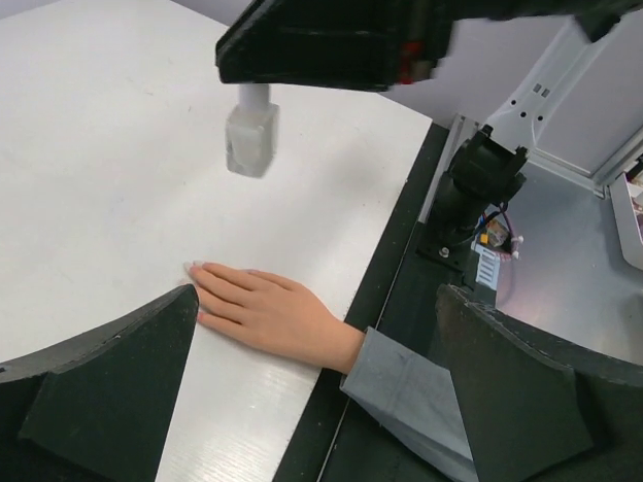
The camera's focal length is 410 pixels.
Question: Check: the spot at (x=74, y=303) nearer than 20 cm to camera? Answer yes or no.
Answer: no

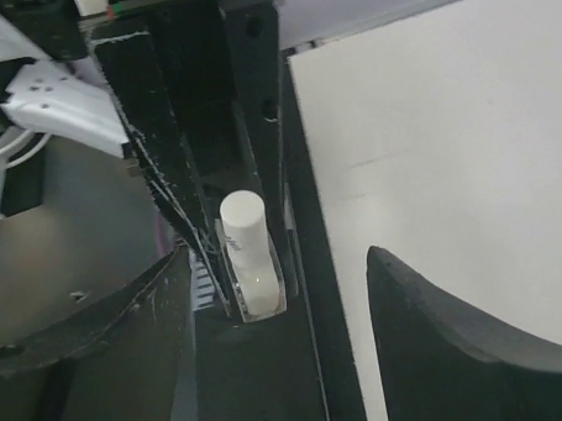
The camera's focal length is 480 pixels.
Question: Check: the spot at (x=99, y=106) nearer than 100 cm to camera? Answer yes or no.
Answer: yes

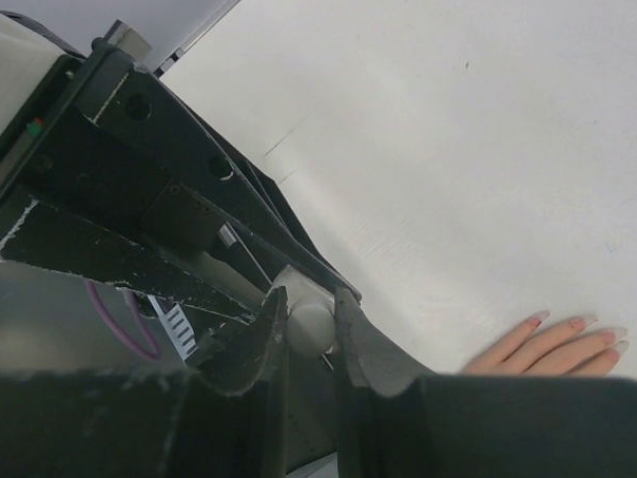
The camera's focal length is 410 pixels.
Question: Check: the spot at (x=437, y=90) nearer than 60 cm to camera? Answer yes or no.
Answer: yes

